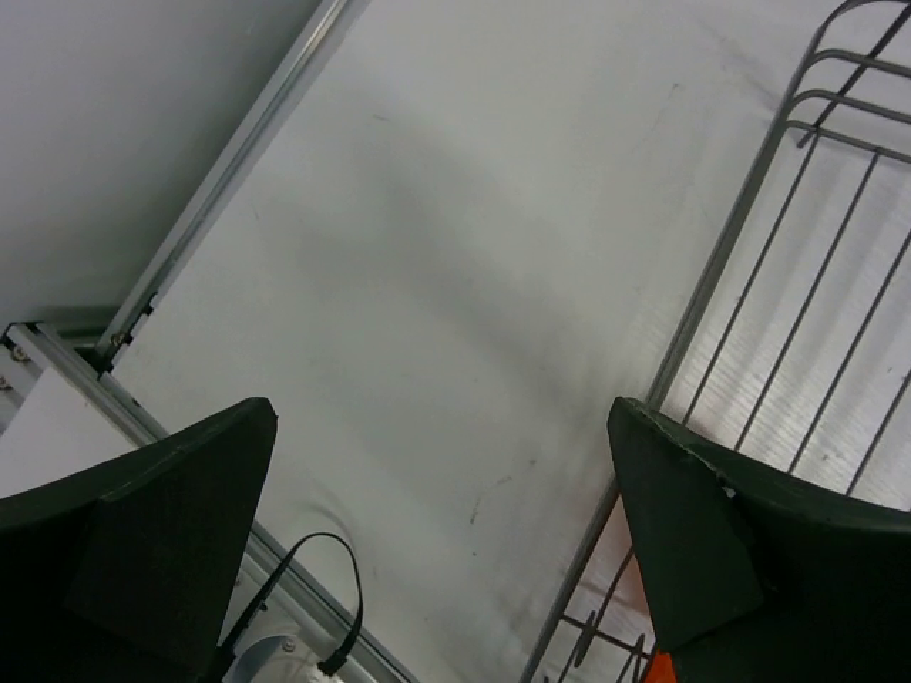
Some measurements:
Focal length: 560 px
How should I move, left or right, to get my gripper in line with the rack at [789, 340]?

right

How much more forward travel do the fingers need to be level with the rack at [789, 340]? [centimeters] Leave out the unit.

11.5

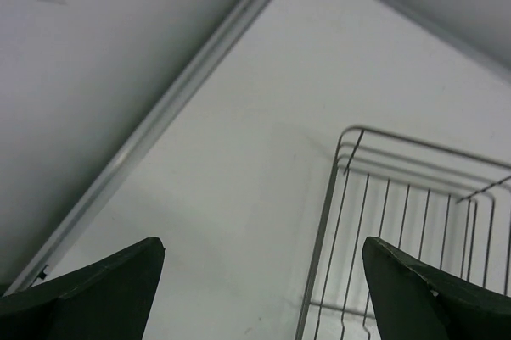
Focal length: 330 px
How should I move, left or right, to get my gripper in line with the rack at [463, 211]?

right

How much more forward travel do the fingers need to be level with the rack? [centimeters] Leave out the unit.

21.8

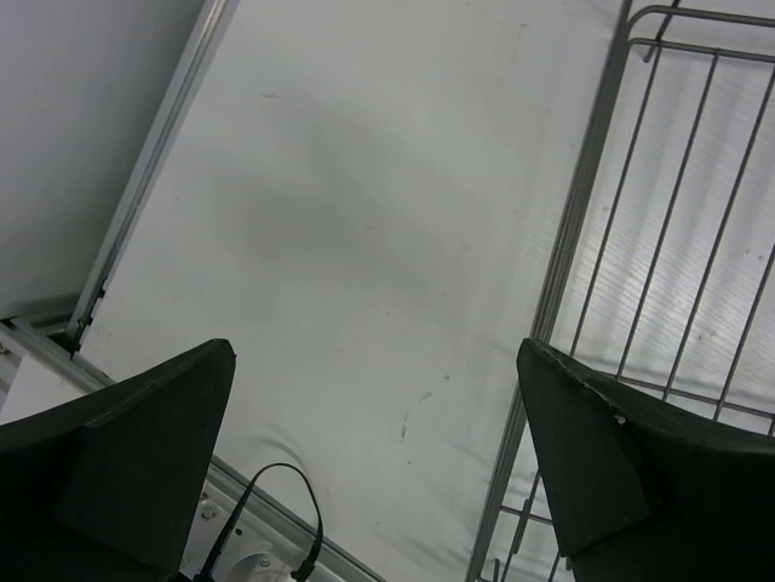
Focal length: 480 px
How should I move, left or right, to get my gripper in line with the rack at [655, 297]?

right

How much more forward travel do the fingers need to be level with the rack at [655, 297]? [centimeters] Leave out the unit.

10.4

